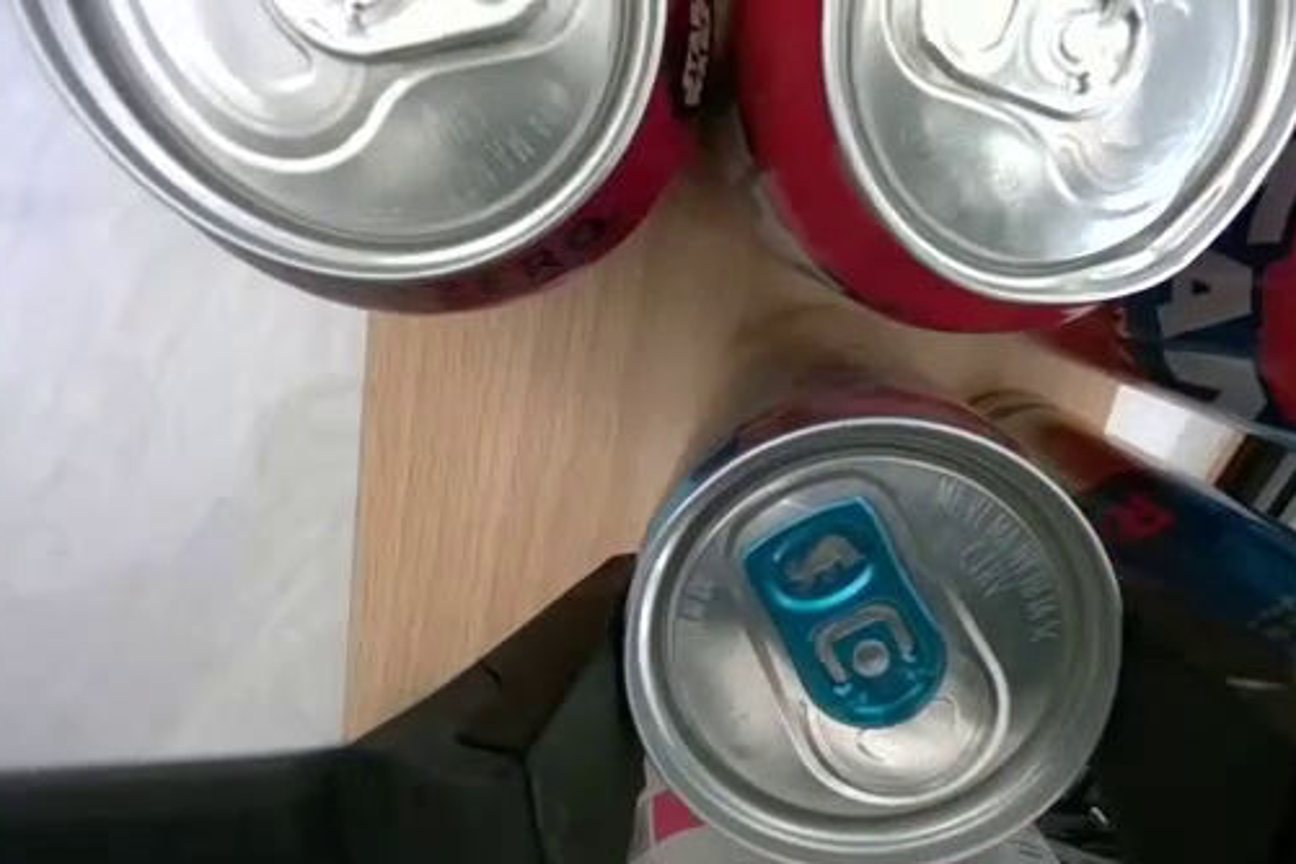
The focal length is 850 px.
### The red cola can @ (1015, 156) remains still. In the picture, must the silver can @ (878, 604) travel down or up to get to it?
Up.

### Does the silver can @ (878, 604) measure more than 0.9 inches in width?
Yes.

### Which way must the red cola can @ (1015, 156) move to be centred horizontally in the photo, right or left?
Left.

